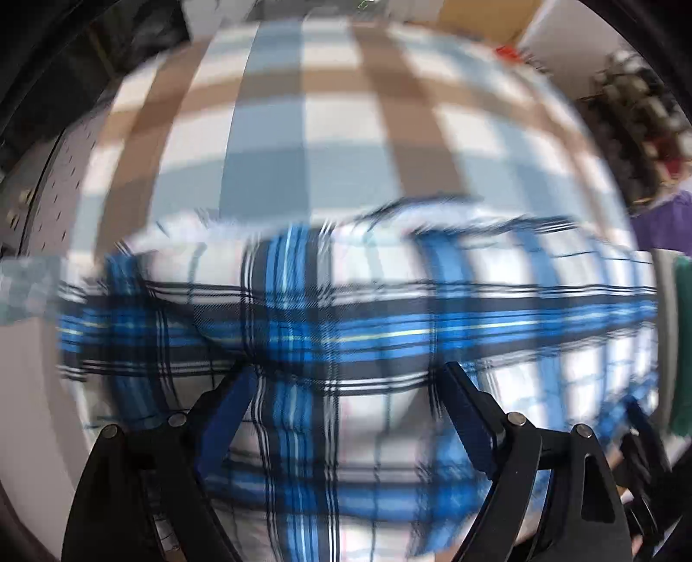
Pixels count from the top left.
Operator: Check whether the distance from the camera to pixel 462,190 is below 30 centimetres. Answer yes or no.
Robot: Yes.
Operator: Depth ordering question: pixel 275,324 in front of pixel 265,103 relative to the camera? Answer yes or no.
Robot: Yes.
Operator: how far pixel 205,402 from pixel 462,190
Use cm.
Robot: Just about 19.4 centimetres.
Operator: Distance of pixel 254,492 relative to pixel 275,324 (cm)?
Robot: I get 9.0 centimetres.
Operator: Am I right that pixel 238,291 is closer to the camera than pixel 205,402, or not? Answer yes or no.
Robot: No.
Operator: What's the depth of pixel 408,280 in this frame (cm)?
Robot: About 12.9 centimetres from the camera.
